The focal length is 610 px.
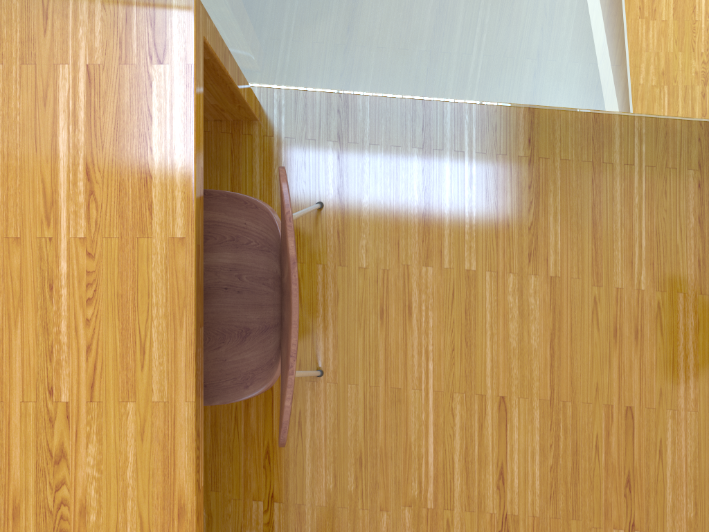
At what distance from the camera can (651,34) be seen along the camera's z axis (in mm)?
1017

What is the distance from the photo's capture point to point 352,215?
150 centimetres

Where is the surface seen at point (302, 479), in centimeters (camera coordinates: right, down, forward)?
(-13, 52, 150)

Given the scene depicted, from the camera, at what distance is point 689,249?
1.50 m

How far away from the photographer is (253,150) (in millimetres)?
1505

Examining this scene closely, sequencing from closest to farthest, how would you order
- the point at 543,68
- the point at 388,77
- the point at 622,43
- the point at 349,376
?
the point at 622,43 → the point at 543,68 → the point at 388,77 → the point at 349,376

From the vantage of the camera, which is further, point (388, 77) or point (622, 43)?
point (388, 77)

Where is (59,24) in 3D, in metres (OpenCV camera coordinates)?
(-0.43, -0.35, 0.90)

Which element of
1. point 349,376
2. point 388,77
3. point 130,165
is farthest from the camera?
point 349,376

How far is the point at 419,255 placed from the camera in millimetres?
1504

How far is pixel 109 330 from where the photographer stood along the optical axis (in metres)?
0.90

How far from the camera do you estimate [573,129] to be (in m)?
1.50

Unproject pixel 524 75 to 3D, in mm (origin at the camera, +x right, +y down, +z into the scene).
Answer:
(350, -393, 1266)

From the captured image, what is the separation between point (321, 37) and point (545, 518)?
4.02 feet

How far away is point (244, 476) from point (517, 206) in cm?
94

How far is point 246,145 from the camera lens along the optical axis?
150 centimetres

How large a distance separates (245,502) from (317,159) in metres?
0.86

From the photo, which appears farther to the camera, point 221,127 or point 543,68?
point 221,127

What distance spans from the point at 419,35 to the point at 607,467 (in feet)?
3.65

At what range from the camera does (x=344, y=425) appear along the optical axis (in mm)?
1505

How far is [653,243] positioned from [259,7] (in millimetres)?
1078

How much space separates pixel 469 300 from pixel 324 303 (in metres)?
0.35

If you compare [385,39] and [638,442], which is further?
[638,442]
